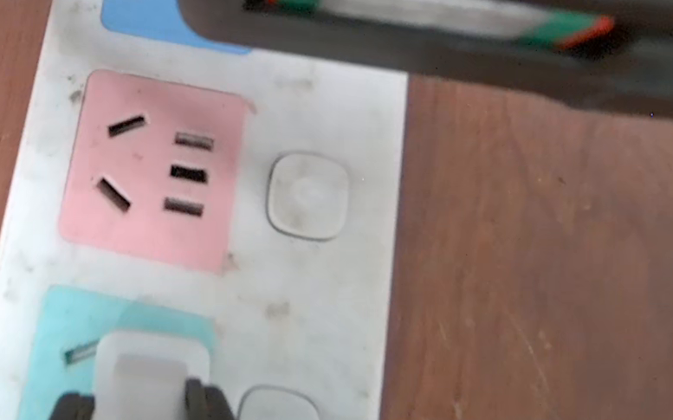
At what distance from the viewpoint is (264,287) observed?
120 millimetres

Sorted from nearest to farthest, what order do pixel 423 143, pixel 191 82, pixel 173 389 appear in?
pixel 173 389, pixel 191 82, pixel 423 143

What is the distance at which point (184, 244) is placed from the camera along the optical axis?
116 millimetres

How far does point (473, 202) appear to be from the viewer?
165 mm

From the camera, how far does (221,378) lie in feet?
0.382

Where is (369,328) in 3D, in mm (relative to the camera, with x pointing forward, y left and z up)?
(124, -5, -20)

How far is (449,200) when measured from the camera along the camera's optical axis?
164mm

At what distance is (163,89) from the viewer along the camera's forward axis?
0.381 feet

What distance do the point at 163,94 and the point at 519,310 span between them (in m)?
0.099

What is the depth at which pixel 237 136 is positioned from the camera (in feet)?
0.394

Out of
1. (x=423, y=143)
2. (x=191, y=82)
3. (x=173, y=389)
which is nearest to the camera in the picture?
(x=173, y=389)

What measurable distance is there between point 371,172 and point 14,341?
0.255ft

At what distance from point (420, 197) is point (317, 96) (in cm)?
4.7

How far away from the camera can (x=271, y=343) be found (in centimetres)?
11.9

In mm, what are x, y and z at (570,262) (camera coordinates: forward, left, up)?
(169, -52, -10)

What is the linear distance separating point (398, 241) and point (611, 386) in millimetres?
54

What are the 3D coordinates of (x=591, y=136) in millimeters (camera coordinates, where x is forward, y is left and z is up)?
(174, -61, 19)

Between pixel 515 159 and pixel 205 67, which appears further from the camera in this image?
pixel 515 159

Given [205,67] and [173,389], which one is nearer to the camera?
[173,389]

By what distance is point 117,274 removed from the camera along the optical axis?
0.367 ft

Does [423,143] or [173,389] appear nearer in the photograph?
[173,389]

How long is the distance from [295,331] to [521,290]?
0.221 ft

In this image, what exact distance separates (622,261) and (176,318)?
11.2 cm
